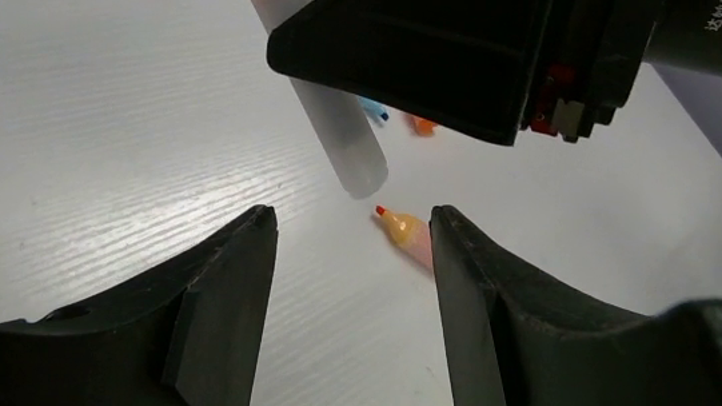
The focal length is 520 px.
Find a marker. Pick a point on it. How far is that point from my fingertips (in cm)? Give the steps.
Where the fingertips would meet: at (351, 214), depth: about 14.9 cm
Marker: at (409, 230), depth: about 33.7 cm
Forward = object depth - fingertip depth = 33.7 - 14.9 = 18.8 cm
Right of the fingertips: about 3.0 cm
Down from the fingertips: about 3.1 cm
Total distance = sqrt(forward^2 + right^2 + down^2) = sqrt(18.8^2 + 3.0^2 + 3.1^2) = 19.3 cm
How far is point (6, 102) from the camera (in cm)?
26.8
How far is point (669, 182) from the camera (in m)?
0.53
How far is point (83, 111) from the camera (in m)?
0.28
